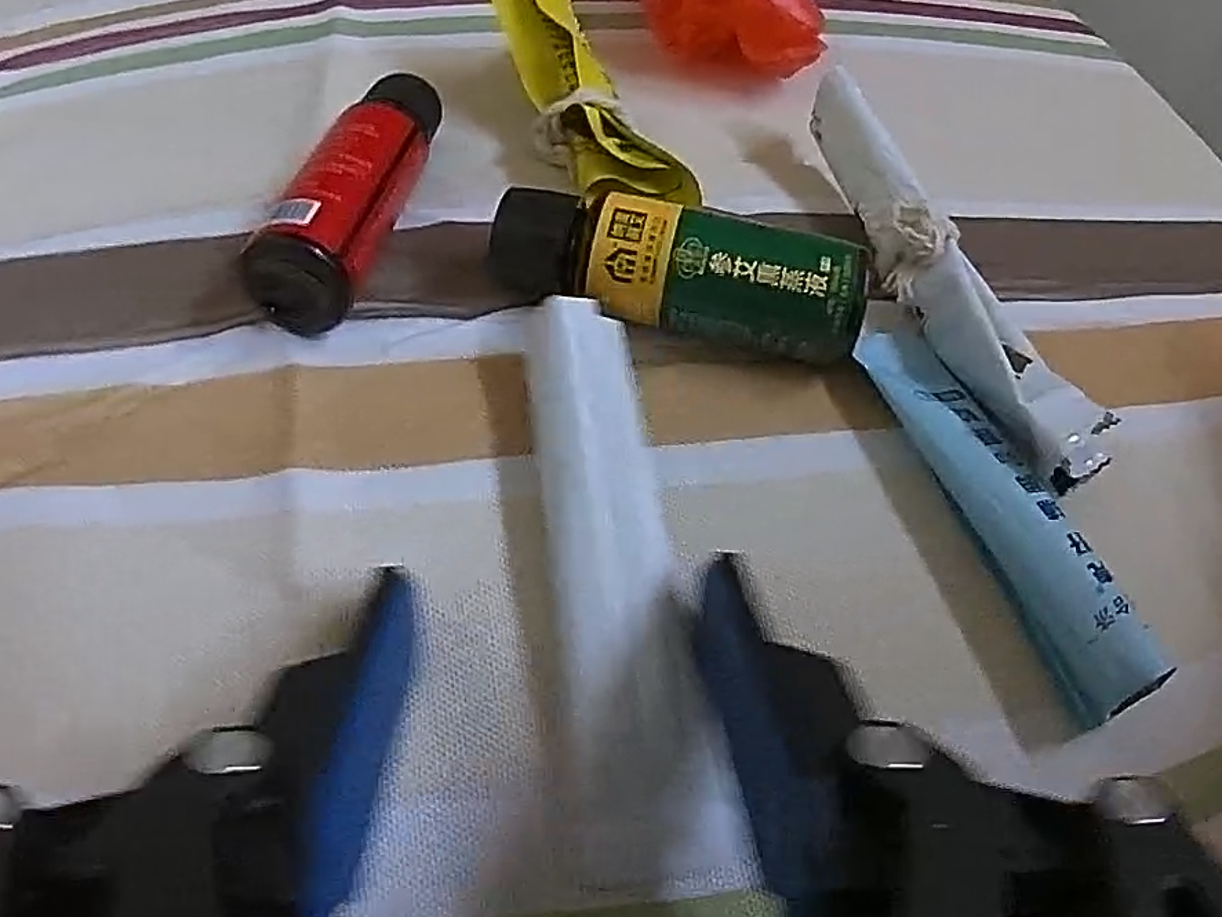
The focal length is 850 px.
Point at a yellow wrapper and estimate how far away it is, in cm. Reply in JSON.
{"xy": [579, 97], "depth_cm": 18.4}
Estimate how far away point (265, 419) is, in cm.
14.7
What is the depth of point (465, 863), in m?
0.101
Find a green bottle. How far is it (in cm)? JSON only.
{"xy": [683, 276], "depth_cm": 14.7}
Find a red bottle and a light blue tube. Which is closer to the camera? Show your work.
Red bottle: pixel (345, 207), depth: about 15.3 cm
Light blue tube: pixel (1028, 531), depth: about 12.1 cm
Comparison: 12.1 < 15.3
Closer: light blue tube
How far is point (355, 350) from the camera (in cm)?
15.8
